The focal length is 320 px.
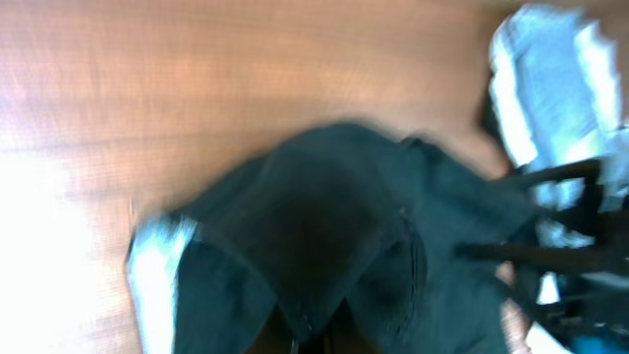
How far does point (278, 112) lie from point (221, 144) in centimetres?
7.6

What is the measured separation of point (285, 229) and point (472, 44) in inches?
18.14

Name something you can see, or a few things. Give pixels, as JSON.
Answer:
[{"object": "black cloth", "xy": [314, 226]}]

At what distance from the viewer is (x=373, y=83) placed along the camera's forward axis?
431 millimetres

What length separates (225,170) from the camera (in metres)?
0.33

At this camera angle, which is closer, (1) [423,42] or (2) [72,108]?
(2) [72,108]

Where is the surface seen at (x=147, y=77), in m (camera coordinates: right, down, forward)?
(-0.168, -0.101, 0.318)

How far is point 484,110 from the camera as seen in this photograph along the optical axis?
51.0 centimetres

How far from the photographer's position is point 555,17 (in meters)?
0.55

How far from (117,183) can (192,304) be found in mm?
131

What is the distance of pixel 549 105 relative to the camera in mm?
510

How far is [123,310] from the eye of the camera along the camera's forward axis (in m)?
0.28

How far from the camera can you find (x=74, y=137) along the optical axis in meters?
0.28

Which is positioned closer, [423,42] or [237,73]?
[237,73]

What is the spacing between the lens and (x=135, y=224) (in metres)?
0.29

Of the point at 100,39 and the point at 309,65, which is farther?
the point at 309,65

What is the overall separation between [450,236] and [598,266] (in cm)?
17.2

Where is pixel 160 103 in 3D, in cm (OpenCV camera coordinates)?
(-15.5, -7.5, 31.9)
